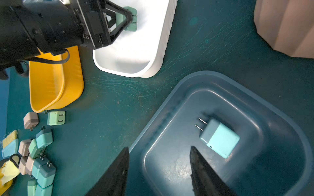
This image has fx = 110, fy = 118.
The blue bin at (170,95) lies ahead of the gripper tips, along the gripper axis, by 9.4 centimeters.
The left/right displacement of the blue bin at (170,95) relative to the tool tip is 1.6 centimeters right.
